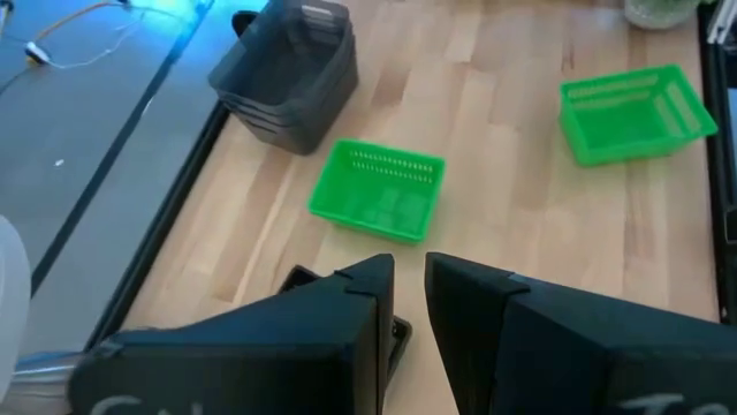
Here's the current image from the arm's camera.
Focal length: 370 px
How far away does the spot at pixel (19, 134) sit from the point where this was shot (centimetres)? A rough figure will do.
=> 195
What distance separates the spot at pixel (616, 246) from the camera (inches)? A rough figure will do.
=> 18
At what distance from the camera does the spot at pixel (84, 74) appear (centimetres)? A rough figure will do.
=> 208
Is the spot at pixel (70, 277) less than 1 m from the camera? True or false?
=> False
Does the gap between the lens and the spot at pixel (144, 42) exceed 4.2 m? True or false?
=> False
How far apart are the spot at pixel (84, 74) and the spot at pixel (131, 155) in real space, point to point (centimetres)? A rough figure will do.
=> 75
